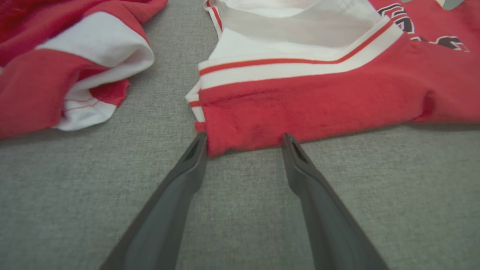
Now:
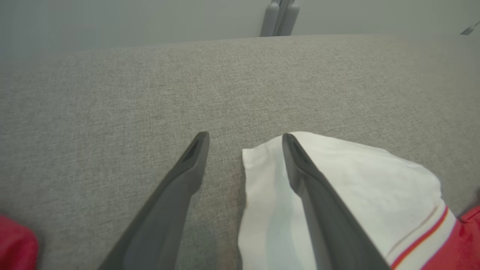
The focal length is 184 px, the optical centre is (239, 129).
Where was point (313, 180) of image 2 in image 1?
on the gripper
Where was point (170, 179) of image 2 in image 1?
on the gripper
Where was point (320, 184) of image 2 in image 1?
on the gripper
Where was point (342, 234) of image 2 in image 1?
on the gripper
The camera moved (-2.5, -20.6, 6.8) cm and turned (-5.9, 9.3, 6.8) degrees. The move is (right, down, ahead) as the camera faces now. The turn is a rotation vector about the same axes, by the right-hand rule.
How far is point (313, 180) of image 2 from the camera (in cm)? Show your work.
Match in image 1: it moves with the camera, so can't triangulate
Depth by eye ≈ 7.3 cm
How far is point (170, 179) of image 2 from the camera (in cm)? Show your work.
Match in image 1: it moves with the camera, so can't triangulate
Depth by eye ≈ 7.1 cm
